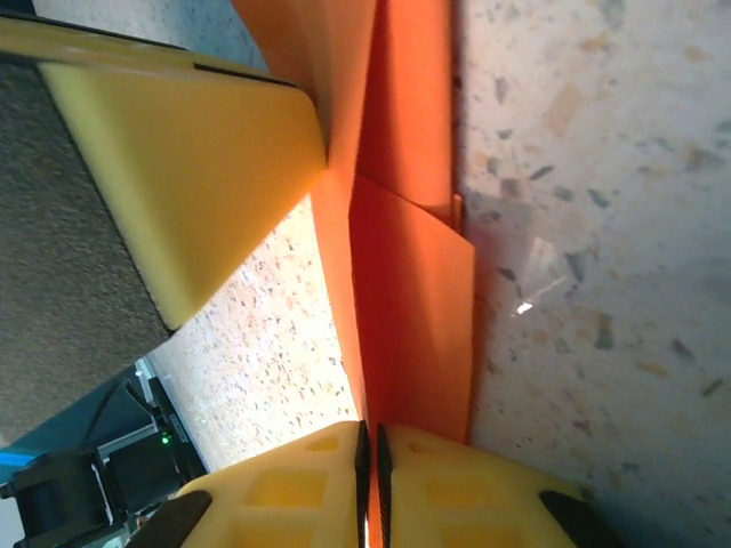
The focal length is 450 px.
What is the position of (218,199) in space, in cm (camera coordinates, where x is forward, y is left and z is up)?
(6.2, 2.1, 1.1)

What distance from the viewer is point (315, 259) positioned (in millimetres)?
107

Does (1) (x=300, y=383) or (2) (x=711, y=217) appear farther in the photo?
(1) (x=300, y=383)

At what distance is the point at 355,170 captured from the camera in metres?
0.08

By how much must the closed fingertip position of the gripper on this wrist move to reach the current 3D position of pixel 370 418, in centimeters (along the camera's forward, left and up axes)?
(0.0, 0.1, 0.5)

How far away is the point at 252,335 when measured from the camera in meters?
0.17

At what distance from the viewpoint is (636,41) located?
1.63 inches

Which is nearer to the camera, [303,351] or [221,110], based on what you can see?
[221,110]

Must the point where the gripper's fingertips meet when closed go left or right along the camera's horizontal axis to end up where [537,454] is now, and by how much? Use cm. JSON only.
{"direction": "right", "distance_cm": 2.4}

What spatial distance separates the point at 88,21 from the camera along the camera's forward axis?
9.54 inches

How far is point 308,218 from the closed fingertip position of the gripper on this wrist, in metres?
0.05

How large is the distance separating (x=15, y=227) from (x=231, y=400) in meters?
0.19

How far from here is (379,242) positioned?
0.259ft

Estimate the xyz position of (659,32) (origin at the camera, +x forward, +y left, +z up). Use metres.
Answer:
(0.040, -0.026, 0.022)

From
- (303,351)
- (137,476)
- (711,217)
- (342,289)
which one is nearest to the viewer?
(711,217)

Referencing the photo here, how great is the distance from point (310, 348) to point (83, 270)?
75 mm

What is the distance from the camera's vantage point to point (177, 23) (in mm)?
135

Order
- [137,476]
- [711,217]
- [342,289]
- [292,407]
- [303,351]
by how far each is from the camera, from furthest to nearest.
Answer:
[137,476] → [292,407] → [303,351] → [342,289] → [711,217]

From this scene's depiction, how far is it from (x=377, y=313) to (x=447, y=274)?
21 mm

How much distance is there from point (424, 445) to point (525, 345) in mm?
27

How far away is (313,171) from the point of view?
0.08 meters

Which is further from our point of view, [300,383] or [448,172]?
[300,383]

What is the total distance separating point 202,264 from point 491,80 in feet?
0.15

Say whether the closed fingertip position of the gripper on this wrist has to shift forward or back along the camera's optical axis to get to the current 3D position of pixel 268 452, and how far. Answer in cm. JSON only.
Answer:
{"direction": "back", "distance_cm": 1.8}

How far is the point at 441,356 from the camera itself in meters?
0.08

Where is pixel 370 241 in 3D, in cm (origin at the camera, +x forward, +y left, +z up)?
(8.1, -0.1, 0.7)

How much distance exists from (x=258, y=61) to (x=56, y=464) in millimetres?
425
